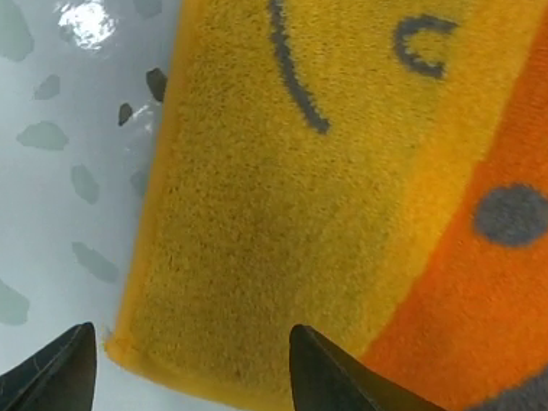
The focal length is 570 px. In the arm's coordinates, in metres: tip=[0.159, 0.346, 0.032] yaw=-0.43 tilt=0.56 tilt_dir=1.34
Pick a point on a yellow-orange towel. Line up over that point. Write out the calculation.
Yellow-orange towel: pixel (402, 167)
Going straight down, the gripper lands at: (201, 305)
Gap right in the picture ≈ 0.053 m
Gap up in the picture ≈ 0.043 m
Picture right, in the arm's axes = (cos(yaw), sin(yaw)) = (cos(-0.43), sin(-0.43)) = (0.909, -0.417)
Picture up, in the arm's axes = (-sin(yaw), cos(yaw)) = (0.417, 0.909)
Move = gap right × picture right + gap up × picture up = 0.053 × (0.909, -0.417) + 0.043 × (0.417, 0.909) = (0.066, 0.017) m
Goal = tip + move = (0.159, 0.346) + (0.066, 0.017) = (0.225, 0.363) m
Distance to move = √(0.066² + 0.017²) = 0.068 m
Lined up already (within 0.02 m)? 0.068 ≥ 0.02, so no
